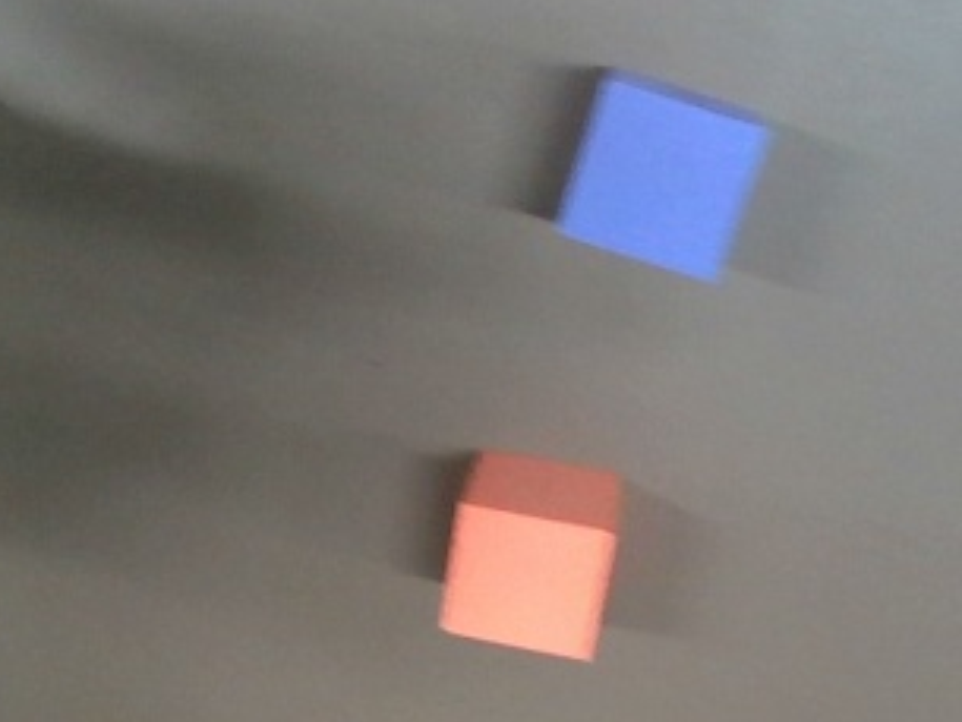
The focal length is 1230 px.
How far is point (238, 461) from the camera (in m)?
0.56
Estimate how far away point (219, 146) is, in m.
0.52
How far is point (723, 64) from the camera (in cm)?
48.4
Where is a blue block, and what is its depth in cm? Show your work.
Location: (673, 162)
Edge pixels: (582, 150), (745, 202)
Size in the image = √((745 - 582)² + (202 - 150)²) = 171 px
Real size ≈ 6.1 cm
Depth = focal length · real size / size in the image = 1230 · 6.1 / 171 = 43.9 cm
